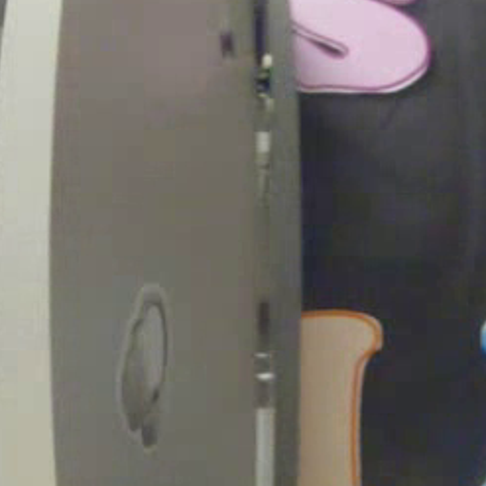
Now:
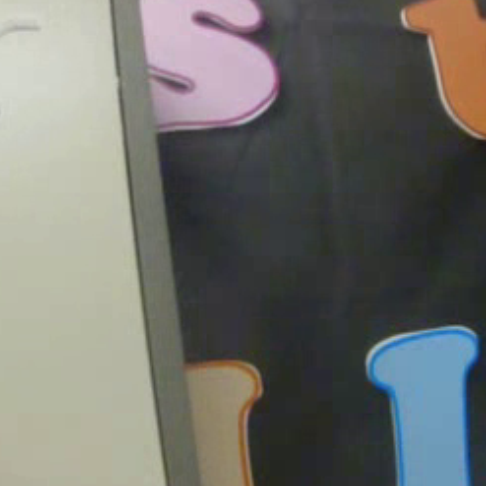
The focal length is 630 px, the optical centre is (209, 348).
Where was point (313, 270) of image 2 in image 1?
[445, 238]
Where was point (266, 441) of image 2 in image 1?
[377, 393]
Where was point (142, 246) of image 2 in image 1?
[271, 208]
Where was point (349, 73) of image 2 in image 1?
out of view
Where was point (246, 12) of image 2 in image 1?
out of view
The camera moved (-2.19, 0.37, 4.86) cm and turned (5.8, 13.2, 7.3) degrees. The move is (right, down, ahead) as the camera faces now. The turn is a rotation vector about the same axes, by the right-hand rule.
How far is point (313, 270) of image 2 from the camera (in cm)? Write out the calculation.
In image 1: (445, 238)
Lens distortion: too large to triangulate
Depth: about 66.6 cm
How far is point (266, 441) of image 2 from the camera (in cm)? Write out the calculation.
In image 1: (377, 393)
Lens distortion: too large to triangulate
Depth: about 66.6 cm
